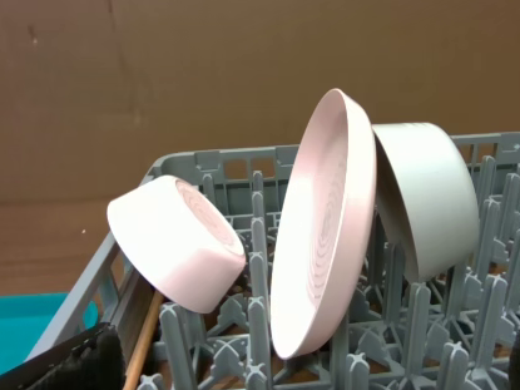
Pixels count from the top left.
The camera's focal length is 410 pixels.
The chopstick at (138, 356) — left of the gripper or not?
Yes
Camera distance of the chopstick at (138, 356)? Give it in centimeters.
About 29.6 centimetres
